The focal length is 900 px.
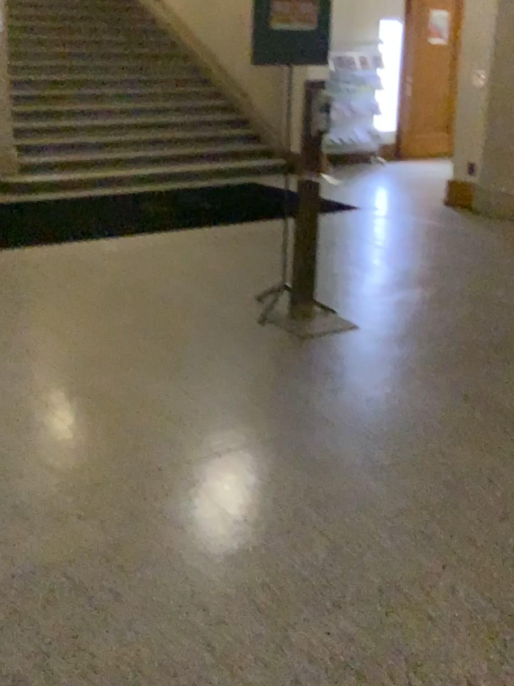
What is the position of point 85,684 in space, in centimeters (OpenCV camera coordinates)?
(-43, 84, 227)

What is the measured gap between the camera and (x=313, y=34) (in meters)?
4.88

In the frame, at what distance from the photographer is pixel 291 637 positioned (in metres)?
2.48

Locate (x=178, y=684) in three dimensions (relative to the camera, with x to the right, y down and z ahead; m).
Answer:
(-0.20, 0.84, 2.29)

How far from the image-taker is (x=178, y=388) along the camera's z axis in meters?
4.19

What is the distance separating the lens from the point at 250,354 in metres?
4.64

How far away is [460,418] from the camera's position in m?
3.96

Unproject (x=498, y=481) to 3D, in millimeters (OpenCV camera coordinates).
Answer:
(888, 506, 3407)

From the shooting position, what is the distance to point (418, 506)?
3204 mm

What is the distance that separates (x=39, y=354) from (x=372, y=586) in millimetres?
2429

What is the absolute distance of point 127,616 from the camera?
2.53 m

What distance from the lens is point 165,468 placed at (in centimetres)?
341

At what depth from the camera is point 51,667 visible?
2.32m

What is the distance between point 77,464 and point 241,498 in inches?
26.1
